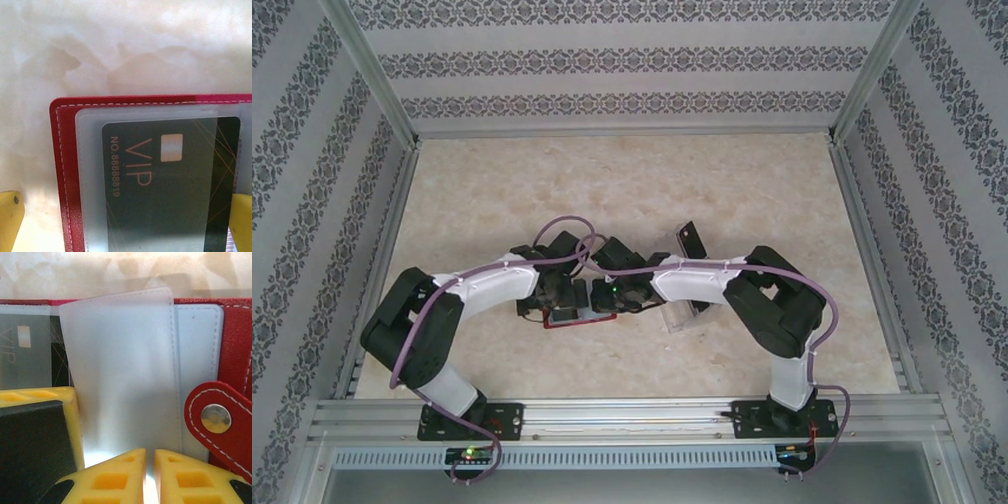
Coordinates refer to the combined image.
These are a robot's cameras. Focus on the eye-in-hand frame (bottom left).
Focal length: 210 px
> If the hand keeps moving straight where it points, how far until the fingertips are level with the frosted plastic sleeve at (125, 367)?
Approximately 0.012m.
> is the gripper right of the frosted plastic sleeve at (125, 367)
Yes.
